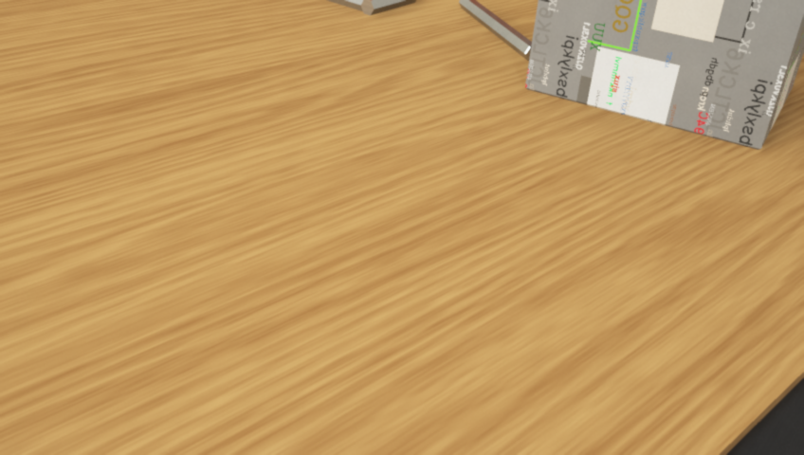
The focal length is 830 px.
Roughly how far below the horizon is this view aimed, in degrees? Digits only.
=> 31
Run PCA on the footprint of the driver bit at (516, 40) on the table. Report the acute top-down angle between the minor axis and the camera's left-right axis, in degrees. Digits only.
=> 21
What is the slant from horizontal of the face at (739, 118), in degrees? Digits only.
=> 90
